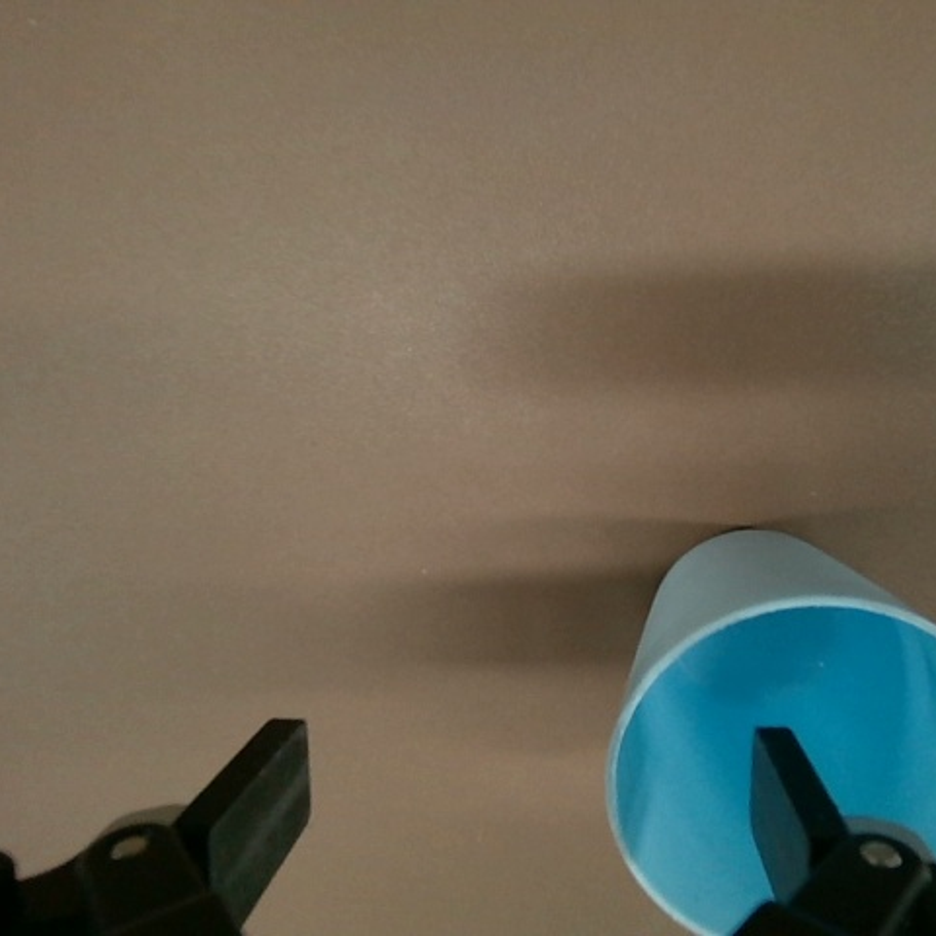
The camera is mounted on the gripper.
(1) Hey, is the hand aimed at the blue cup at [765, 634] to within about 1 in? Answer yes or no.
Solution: No
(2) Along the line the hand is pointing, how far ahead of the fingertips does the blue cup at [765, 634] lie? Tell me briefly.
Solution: The gripper's remaining advance to be level with the blue cup at [765, 634] is 6 cm.
